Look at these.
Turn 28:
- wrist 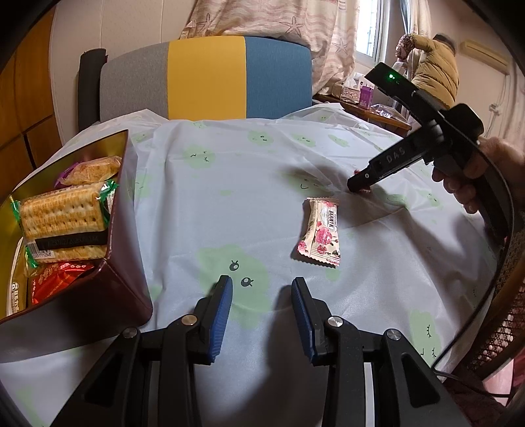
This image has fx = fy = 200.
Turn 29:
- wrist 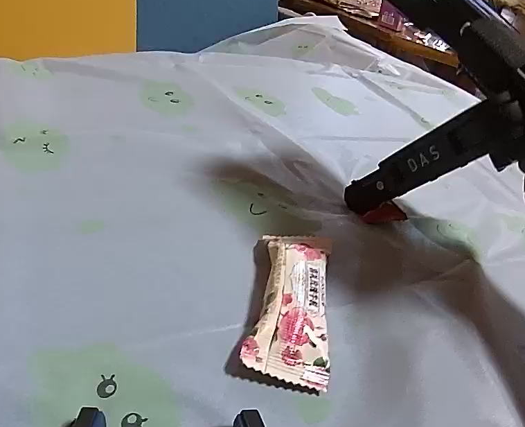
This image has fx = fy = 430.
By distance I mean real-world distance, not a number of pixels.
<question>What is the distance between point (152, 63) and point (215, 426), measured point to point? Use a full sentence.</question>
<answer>A straight line from point (152, 63) to point (215, 426) would be 385 mm long.</answer>
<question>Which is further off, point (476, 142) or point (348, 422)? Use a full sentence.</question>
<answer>Measured from the camera, the farther of point (476, 142) and point (348, 422) is point (476, 142).</answer>
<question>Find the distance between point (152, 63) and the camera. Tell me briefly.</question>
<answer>Judging by eye, point (152, 63) is 419 mm from the camera.</answer>
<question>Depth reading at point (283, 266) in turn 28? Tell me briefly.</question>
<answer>Point (283, 266) in turn 28 is at a depth of 140 mm.</answer>
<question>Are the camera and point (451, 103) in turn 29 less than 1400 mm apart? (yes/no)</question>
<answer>Yes.</answer>
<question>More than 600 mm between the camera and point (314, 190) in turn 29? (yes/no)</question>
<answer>No.</answer>
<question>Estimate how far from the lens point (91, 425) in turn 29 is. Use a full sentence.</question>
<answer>The estimated depth of point (91, 425) in turn 29 from the camera is 95 mm.</answer>
